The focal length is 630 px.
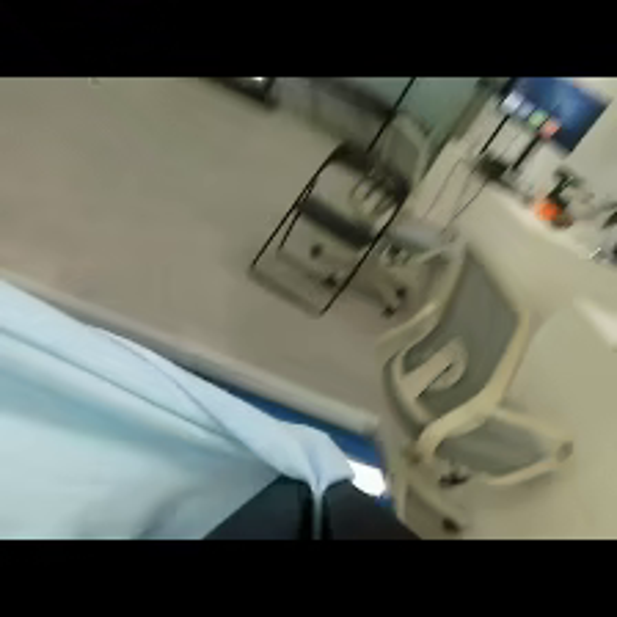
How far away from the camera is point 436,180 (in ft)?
7.126

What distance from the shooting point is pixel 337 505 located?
13.4cm

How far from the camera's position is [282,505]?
0.433 ft

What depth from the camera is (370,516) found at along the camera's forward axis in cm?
12.5

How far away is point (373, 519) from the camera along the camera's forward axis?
0.124 meters
